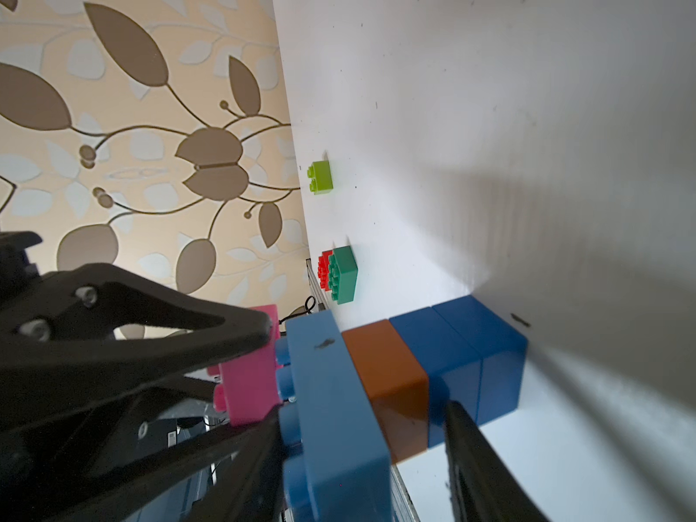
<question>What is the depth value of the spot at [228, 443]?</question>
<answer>12.1 cm</answer>
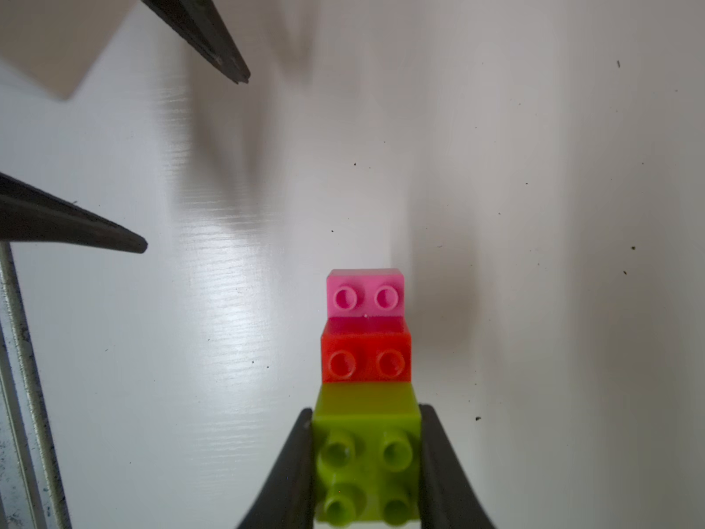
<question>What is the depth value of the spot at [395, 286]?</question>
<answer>10.6 cm</answer>
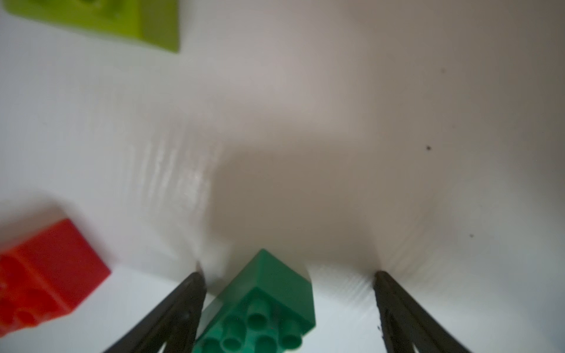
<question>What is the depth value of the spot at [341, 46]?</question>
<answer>6.6 cm</answer>
